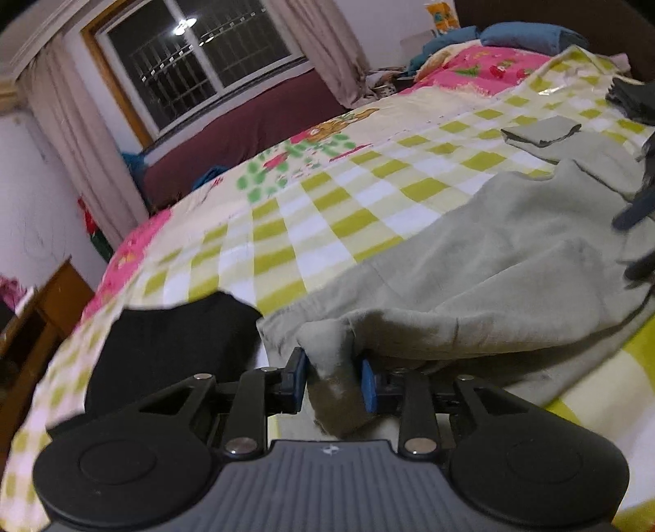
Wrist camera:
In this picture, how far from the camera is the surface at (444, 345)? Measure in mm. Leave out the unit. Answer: 135
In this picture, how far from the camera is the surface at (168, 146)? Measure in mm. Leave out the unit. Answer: 1963
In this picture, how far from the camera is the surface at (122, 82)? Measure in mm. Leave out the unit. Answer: 1648
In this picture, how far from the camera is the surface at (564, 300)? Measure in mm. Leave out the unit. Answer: 138
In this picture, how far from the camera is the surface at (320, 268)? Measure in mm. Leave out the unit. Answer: 321
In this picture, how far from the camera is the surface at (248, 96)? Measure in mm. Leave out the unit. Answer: 1892
